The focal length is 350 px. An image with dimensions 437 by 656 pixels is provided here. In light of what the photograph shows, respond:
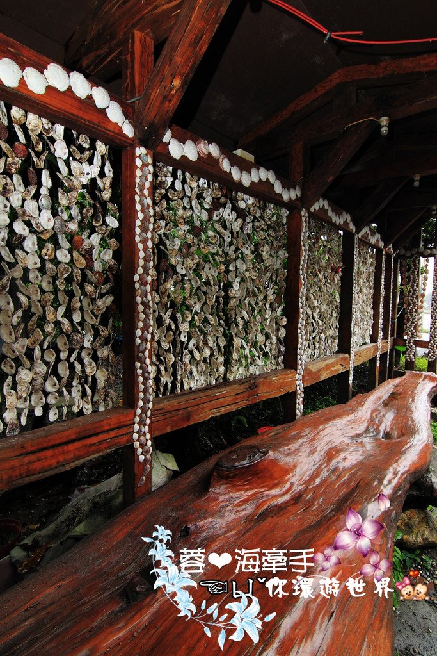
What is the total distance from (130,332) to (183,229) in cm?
85

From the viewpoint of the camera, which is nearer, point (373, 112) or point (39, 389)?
point (39, 389)

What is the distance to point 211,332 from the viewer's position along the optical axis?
266cm

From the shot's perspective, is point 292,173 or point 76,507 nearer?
point 76,507

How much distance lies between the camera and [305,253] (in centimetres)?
350

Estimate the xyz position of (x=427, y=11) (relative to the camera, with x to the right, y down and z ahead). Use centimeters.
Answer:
(122, -185, 203)

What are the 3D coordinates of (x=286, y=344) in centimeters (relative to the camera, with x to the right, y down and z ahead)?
(69, 16, 351)

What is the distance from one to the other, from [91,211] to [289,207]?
2067 millimetres

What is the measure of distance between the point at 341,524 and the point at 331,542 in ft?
0.35

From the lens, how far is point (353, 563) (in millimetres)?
1086

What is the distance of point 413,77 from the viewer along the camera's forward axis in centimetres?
268

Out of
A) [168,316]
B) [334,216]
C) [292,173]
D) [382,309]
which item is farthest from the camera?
[382,309]

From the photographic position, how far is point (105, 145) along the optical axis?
1889mm

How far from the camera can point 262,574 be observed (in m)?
1.03

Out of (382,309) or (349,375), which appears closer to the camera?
(349,375)

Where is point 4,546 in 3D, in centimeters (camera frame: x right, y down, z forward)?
(-122, 124, 197)

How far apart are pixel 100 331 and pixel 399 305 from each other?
781cm

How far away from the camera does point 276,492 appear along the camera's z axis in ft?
4.63

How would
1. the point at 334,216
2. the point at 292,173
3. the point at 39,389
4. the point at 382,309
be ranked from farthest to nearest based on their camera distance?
the point at 382,309 > the point at 334,216 > the point at 292,173 > the point at 39,389

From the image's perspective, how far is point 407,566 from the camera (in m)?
2.67

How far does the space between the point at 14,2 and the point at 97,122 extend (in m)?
0.82

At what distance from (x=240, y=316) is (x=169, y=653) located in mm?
2360

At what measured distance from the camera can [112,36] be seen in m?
1.88
